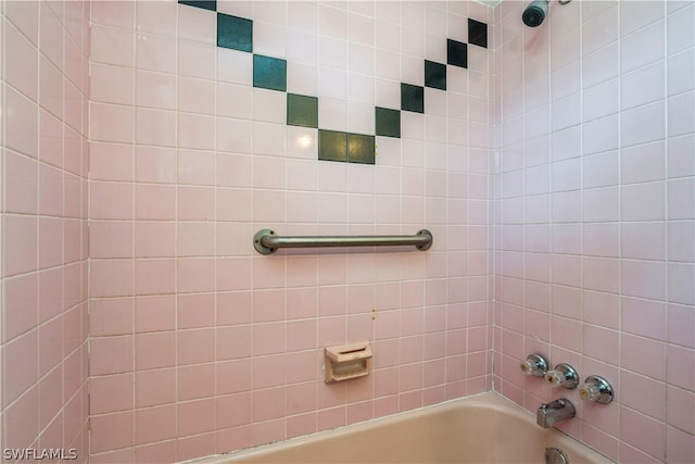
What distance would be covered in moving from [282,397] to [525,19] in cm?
149

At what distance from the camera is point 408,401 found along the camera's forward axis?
1156 millimetres

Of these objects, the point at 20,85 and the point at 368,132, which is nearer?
the point at 20,85

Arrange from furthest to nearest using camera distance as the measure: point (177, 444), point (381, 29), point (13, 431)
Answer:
point (381, 29)
point (177, 444)
point (13, 431)

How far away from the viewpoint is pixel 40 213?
1.89 feet

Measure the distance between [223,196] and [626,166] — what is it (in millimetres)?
1150

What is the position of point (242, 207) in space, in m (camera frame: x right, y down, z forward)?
(-0.32, -0.08, 0.93)

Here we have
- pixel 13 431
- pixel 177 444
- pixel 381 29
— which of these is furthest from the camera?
pixel 381 29

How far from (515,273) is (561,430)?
53cm

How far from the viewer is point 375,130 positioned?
1.09m

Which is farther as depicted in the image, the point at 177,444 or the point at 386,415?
the point at 386,415

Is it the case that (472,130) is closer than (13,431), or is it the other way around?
(13,431)

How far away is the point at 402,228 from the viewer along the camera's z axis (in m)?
1.13

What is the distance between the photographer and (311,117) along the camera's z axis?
1.01 m

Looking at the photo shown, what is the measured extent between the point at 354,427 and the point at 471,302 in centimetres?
65

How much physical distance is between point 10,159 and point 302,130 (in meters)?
0.68

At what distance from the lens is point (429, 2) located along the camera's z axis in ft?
3.82

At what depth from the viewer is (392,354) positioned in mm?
1125

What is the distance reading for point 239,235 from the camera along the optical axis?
0.93 m

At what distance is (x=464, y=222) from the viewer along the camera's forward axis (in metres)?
1.24

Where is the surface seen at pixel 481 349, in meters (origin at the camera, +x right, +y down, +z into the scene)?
(0.56, 0.49, 1.28)

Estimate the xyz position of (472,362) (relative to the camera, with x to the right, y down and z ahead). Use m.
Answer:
(0.52, 0.54, 1.26)

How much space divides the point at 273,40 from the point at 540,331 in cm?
134
